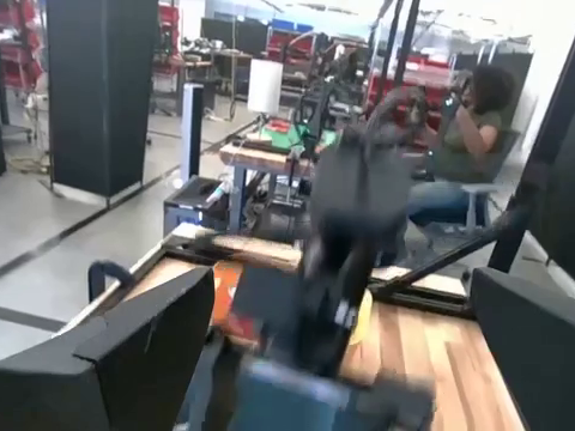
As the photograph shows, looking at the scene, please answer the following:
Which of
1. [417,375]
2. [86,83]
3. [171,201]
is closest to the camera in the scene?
[417,375]

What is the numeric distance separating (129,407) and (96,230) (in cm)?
299.2

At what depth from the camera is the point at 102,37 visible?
250.0cm

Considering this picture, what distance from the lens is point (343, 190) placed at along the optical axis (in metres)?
0.24

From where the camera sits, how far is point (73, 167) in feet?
9.82

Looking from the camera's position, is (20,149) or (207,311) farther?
(20,149)

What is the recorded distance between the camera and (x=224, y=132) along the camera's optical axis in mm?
4382

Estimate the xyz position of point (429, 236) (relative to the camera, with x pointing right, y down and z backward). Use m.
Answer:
(0.844, 0.125, -2.251)

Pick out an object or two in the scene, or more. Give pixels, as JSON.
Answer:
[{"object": "person", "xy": [478, 108]}]

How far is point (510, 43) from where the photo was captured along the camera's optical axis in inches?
131.79

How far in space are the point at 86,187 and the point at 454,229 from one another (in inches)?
104.08

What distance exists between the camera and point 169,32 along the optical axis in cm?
478.2

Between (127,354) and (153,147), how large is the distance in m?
4.66

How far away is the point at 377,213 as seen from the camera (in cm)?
23.7

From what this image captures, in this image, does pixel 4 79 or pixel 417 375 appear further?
pixel 4 79

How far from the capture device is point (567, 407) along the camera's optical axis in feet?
0.23

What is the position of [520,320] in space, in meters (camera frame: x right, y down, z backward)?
(0.052, 0.023, -0.082)

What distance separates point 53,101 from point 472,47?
361.8 centimetres
